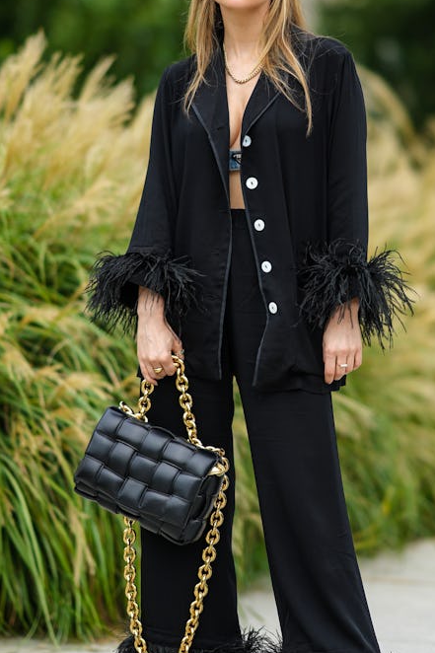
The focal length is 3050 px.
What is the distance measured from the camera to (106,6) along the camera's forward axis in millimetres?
19940

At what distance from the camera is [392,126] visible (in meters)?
21.1

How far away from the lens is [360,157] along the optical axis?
23.4 ft

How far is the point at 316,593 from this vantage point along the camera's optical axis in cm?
704

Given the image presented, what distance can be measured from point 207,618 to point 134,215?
4404 mm

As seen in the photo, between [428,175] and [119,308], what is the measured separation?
10.3 meters

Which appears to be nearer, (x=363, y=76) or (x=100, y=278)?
(x=100, y=278)

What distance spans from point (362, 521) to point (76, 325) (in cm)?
209

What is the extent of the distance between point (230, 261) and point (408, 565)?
5.09 meters

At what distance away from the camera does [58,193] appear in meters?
11.2

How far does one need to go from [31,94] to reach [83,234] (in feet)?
1.93

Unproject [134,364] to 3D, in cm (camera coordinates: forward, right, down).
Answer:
(1070, -29, 13)

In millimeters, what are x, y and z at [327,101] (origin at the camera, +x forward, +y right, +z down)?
(7192, 260, -531)

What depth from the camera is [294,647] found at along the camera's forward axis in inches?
278

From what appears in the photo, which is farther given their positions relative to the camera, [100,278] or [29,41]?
[29,41]

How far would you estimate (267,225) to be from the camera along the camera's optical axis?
7051 mm

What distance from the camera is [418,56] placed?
3467 cm

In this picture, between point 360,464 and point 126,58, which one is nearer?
point 360,464

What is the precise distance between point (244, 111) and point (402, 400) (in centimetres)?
566

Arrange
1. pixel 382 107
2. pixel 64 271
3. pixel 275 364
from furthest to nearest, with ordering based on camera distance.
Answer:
pixel 382 107 → pixel 64 271 → pixel 275 364

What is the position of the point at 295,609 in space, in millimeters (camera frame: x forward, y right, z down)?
(7040, 179, 650)

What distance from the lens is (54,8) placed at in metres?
19.8

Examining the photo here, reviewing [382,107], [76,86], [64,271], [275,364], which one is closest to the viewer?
[275,364]
